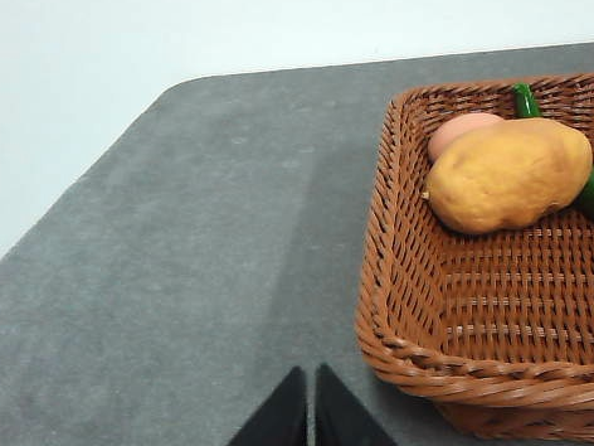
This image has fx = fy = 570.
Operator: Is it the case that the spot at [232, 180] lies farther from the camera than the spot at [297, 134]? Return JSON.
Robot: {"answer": false}
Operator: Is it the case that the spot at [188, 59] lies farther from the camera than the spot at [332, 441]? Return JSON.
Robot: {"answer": true}
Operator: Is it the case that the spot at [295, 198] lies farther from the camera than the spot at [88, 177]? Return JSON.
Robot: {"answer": false}
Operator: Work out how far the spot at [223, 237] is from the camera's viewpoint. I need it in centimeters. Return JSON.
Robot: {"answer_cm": 40.1}
